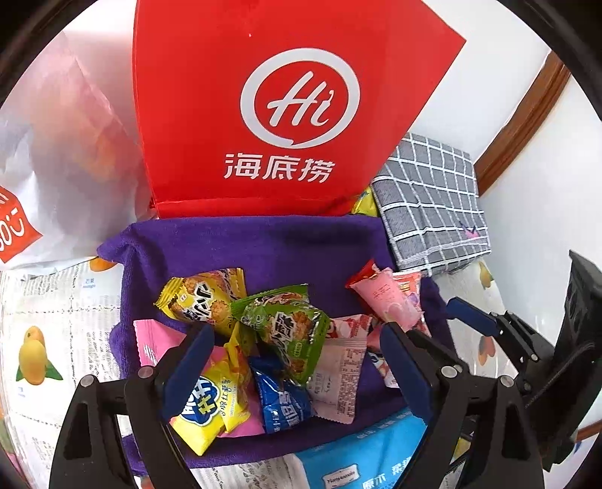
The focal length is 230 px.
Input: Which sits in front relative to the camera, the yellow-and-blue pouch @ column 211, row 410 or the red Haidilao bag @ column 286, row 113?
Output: The yellow-and-blue pouch.
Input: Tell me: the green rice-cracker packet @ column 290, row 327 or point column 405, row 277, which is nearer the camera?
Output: The green rice-cracker packet @ column 290, row 327, I think.
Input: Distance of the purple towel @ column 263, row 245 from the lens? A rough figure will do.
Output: Estimated at 0.24 m.
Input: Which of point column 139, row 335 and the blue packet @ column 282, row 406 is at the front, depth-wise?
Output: Looks like point column 139, row 335.
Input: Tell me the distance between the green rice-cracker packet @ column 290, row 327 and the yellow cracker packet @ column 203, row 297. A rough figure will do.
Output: 0.06 m or so.
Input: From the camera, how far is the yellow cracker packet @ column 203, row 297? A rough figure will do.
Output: Close to 0.15 m.
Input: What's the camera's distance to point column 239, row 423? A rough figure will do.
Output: Looks like 0.12 m.
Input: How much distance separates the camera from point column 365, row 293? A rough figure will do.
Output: Approximately 0.22 m.
